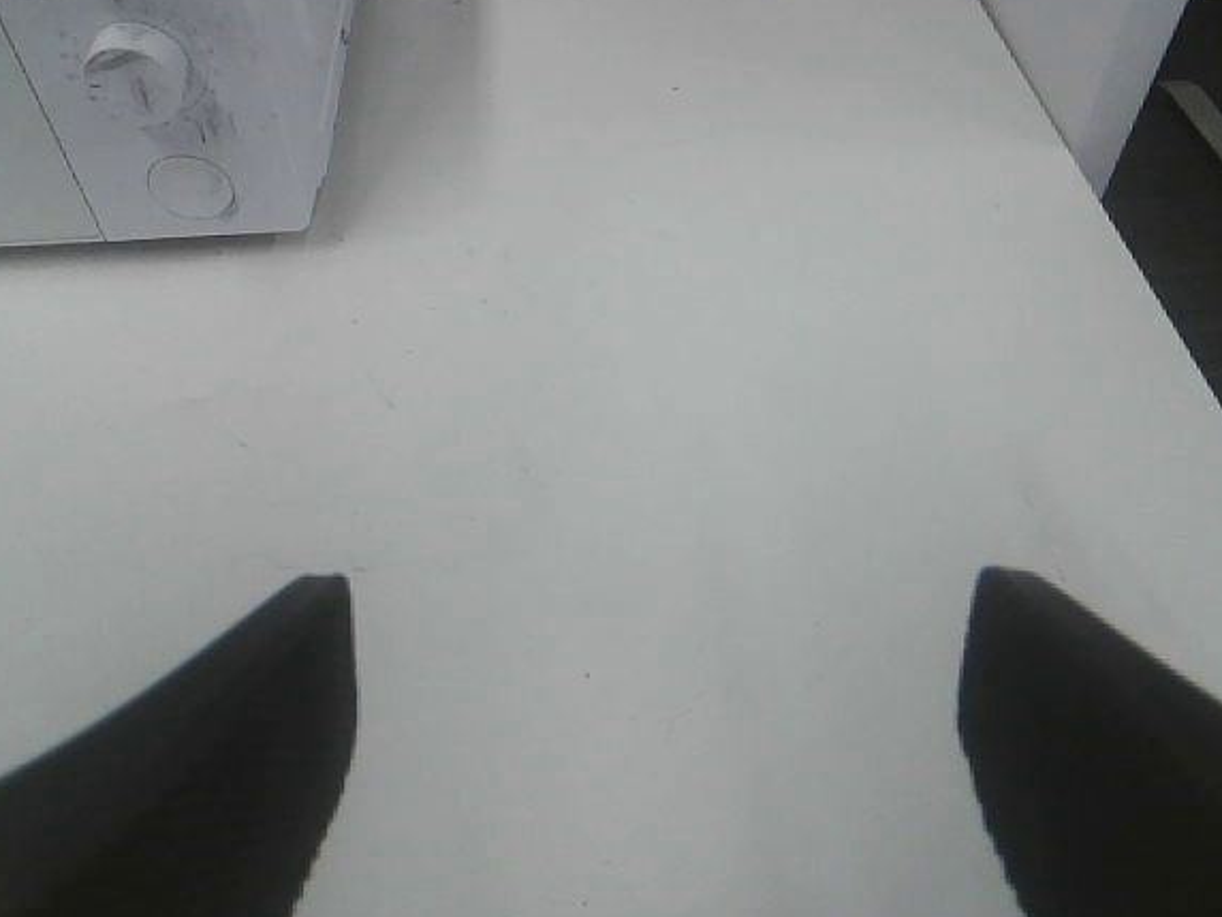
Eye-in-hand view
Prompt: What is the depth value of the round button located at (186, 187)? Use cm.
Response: approx. 47.9cm

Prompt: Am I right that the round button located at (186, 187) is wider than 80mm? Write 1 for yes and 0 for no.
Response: 0

